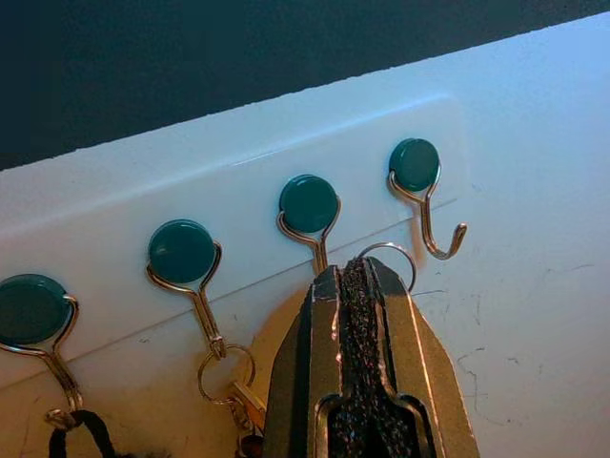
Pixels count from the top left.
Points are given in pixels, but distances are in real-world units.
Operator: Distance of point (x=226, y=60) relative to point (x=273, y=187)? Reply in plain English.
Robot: My estimate is 4.1 centimeters.
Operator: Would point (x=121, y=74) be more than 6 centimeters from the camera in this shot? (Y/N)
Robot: Y.
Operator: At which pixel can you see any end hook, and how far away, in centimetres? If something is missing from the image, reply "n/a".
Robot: (x=419, y=190), 14.1 centimeters
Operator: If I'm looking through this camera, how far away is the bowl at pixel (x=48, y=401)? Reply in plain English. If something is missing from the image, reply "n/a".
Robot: n/a
